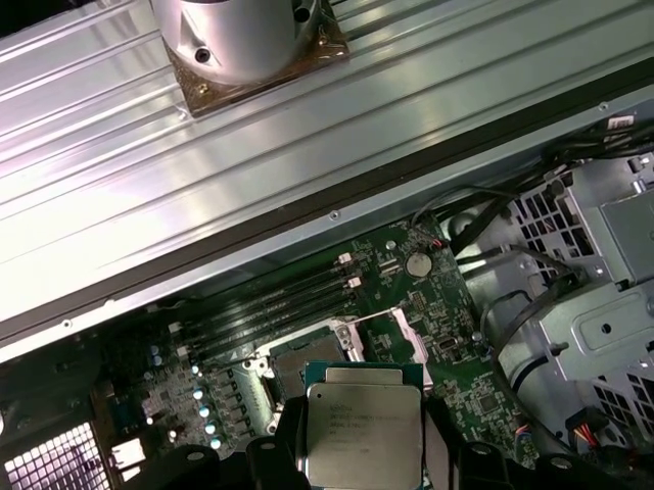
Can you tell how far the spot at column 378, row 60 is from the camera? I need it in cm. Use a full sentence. Seen from the camera, the spot at column 378, row 60 lies at a depth of 37.2cm.
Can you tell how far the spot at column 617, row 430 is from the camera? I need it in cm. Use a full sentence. Seen from the camera, the spot at column 617, row 430 lies at a depth of 28.4cm.
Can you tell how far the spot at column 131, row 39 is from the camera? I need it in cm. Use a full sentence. Seen from the camera, the spot at column 131, row 39 lies at a depth of 38.9cm.
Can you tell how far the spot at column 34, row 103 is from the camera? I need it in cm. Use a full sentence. Seen from the camera, the spot at column 34, row 103 lies at a depth of 38.8cm.
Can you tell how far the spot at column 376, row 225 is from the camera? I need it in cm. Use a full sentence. Seen from the camera, the spot at column 376, row 225 lies at a depth of 32.6cm.
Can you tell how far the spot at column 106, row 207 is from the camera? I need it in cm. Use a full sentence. Seen from the camera, the spot at column 106, row 207 lies at a depth of 37.2cm.
